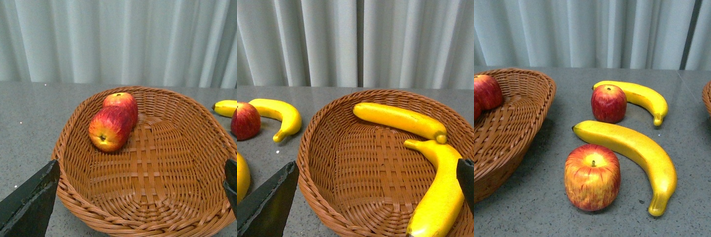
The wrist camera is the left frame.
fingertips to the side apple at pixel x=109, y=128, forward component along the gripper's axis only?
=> around 0.172 m
